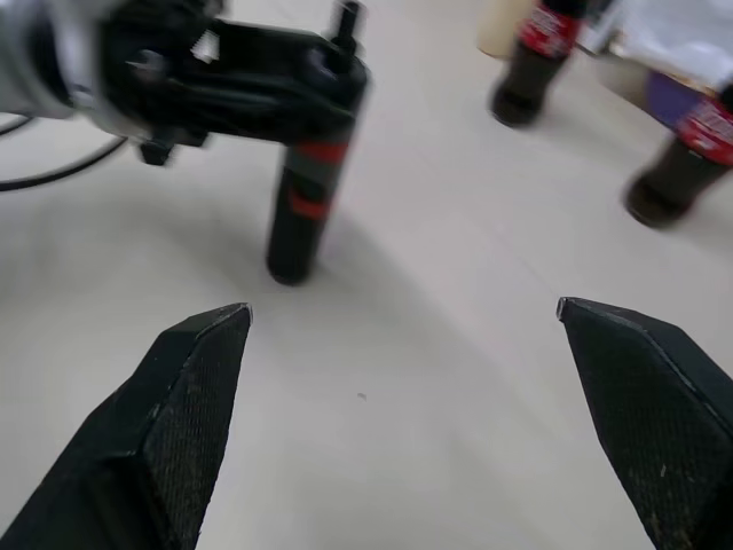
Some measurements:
[request] Hey, which is nearer the camera, the spot at <676, 329> or the spot at <528, 67>?
[reply] the spot at <676, 329>
[request] Tell me the distance between the camera and the spot at <187, 513>.
[reply] about 6.6 centimetres
[request] What's the distance from my viewpoint to the spot at <670, 338>?
[reply] about 7.2 centimetres
[request] How far is the spot at <222, 315> to the spot at <599, 342>?
[reply] about 7.3 centimetres
[request] The spot at <88, 49> is how far from the camera?
[reply] about 17.0 centimetres
[request] So is the spot at <599, 342> further from the camera than 7 centimetres, would you say? Answer yes or no.
[reply] yes
